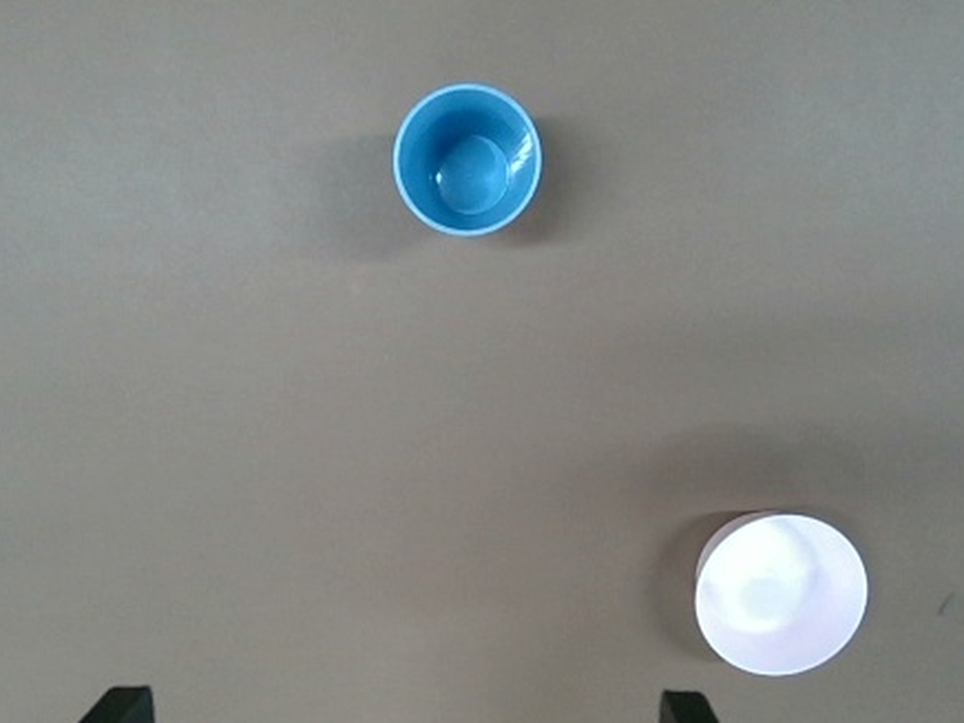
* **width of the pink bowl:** 120 millimeters
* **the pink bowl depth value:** 626 millimeters
